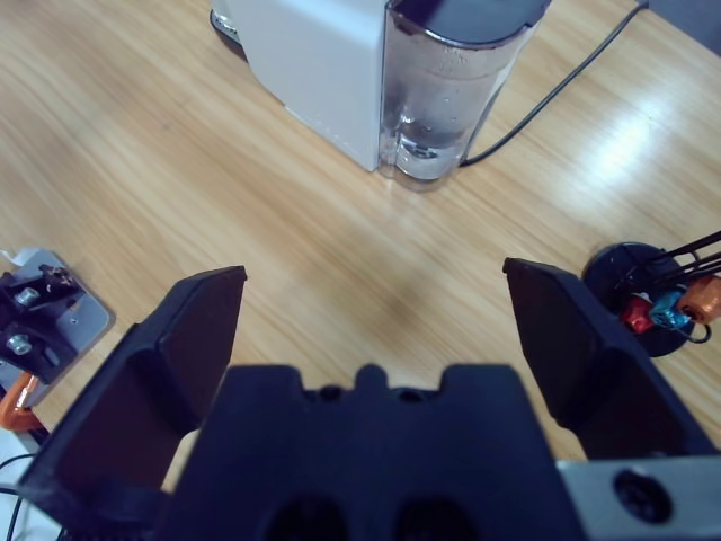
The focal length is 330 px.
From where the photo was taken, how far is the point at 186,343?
0.085 m

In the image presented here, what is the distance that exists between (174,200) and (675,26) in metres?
0.642

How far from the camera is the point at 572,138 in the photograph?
362 millimetres

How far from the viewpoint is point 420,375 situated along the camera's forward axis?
0.991 ft

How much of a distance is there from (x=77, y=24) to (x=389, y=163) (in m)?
0.440

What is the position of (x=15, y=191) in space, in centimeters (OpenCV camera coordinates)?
(-37.5, -10.1, 34.0)

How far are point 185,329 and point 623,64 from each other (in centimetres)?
53.4

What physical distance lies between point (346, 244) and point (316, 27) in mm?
171

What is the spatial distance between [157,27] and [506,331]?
52.7 cm

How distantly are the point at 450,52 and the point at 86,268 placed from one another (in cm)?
36.6

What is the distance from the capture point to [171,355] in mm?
78

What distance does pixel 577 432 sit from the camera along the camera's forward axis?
0.289 ft

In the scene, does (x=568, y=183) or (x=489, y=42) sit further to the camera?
(x=568, y=183)

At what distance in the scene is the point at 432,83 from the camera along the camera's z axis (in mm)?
216

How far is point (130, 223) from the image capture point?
332 mm

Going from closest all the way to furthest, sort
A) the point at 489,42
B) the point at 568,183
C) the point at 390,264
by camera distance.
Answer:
the point at 489,42
the point at 390,264
the point at 568,183

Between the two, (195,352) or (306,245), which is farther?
(306,245)

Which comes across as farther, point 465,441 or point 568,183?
point 568,183

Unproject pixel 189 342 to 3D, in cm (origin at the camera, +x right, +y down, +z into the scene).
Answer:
(-4.7, 1.4, 8.6)

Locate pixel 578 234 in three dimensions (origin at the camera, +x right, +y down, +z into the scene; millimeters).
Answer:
(210, -52, 337)

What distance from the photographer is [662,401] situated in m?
0.064

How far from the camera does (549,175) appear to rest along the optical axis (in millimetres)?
351

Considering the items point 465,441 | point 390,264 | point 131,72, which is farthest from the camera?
point 131,72
